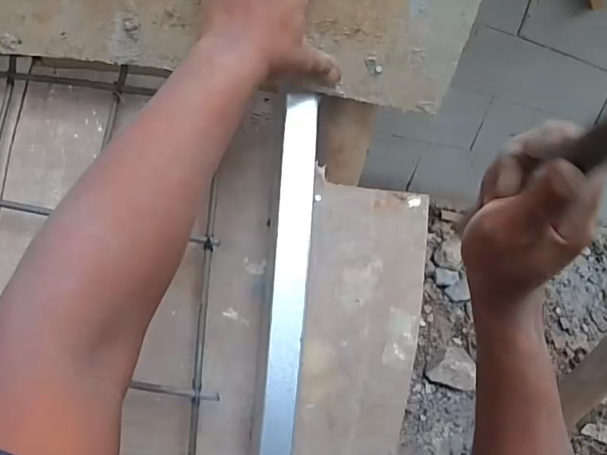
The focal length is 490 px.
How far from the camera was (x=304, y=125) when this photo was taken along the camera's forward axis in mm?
476

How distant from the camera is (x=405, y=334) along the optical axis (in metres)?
0.55

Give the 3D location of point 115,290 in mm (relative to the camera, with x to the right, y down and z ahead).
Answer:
(-90, 31, 223)

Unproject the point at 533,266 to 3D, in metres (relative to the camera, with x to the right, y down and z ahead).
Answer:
(0.126, 0.022, 0.248)

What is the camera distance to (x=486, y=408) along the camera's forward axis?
0.32m

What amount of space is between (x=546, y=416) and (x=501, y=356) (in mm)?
62

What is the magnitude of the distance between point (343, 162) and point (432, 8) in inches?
8.25

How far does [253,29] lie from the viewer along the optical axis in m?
0.35

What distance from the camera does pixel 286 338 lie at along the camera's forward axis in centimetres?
44.8

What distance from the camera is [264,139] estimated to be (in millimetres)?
534

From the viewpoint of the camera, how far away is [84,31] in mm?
406

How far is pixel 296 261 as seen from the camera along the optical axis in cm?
45.9

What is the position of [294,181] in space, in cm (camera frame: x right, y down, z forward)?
(-0.8, -4.4, 46.6)

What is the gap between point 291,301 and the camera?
17.78 inches
